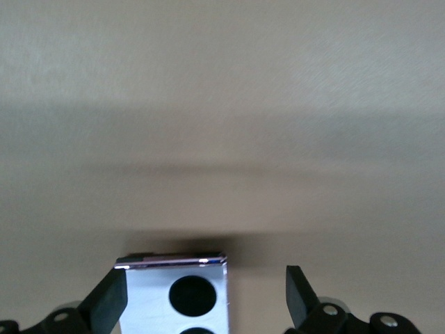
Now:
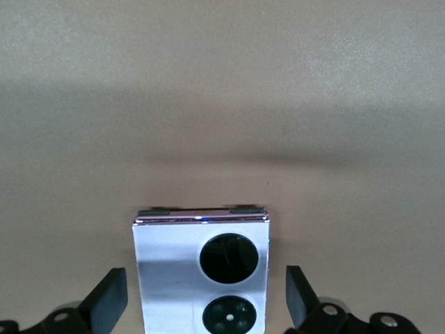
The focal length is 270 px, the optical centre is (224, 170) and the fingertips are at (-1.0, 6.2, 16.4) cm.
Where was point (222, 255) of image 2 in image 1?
[188, 293]
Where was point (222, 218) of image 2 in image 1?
[186, 262]
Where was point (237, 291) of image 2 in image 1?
[202, 323]
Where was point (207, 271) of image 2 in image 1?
[175, 306]
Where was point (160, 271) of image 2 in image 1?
[137, 308]
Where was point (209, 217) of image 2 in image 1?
[175, 262]
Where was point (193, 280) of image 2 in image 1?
[164, 315]
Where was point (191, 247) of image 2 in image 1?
[161, 287]
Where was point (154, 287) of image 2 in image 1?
[131, 322]
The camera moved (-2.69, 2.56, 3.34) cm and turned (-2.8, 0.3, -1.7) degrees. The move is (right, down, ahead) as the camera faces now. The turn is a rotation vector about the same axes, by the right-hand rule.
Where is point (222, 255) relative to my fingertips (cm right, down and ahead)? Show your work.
Same point in image 1: (188, 293)
Lens distortion: small
Corrected for the turn = (188, 293) rotated by (2.8, -0.3, 1.7) degrees = (184, 276)
Disparity in x = 184 - 222 = -38 px
Pixels from centre = 184 - 224 = -40 px
Depth = (focal length * move right - pixels from centre * move ahead) / disparity = (270 * (-2.69) - (-40) * 3.34) / (-38) = (-726.3 - (-133.6)) / (-38) = -592.7 / (-38) = 15.6 cm
Right of the camera = (x - centre x) * depth / focal length = (222 - 224) * 15.6 / 270 = -0.1 cm
Down from the camera = (y - centre y) * depth / focal length = (255 - 170) * 15.6 / 270 = 4.9 cm
From the fingertips = (right, down, depth) - fingertips = (-0.1, 4.9, 15.6) - (-1.0, 6.2, 16.4) = (0.9, -1.3, -0.8) cm
Between the fingers? maybe
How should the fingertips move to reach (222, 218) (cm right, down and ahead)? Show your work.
Same point in image 1: (186, 262)
Lens distortion: small
Corrected for the turn = (186, 262) rotated by (2.8, -0.3, 1.7) degrees = (183, 246)
Disparity in x = 183 - 222 = -39 px
Pixels from centre = 183 - 224 = -41 px
Depth = (focal length * move right - pixels from centre * move ahead) / disparity = (270 * (-2.69) - (-41) * 3.34) / (-39) = (-726.3 - (-136.94)) / (-39) = -589.36 / (-39) = 15.1 cm
Right of the camera = (x - centre x) * depth / focal length = (222 - 224) * 15.1 / 270 = -0.1 cm
Down from the camera = (y - centre y) * depth / focal length = (218 - 170) * 15.1 / 270 = 2.7 cm
From the fingertips = (right, down, depth) - fingertips = (-0.1, 2.7, 15.1) - (-1.0, 6.2, 16.4) = (0.9, -3.5, -1.3) cm
Between the fingers? no
